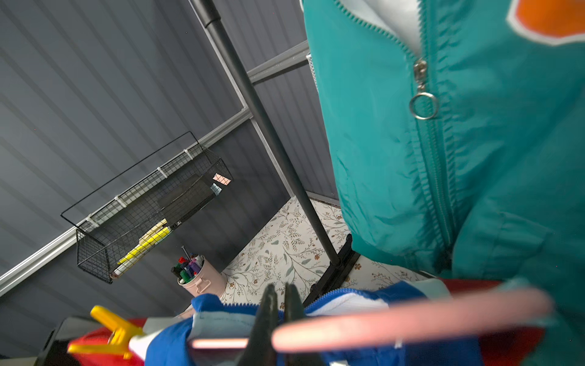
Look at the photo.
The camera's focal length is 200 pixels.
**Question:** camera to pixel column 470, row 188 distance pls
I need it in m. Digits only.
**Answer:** 0.171

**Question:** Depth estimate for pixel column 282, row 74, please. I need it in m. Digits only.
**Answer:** 0.571

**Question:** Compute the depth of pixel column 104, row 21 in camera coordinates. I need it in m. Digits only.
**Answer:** 0.504

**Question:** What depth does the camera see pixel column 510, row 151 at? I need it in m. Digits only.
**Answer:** 0.142

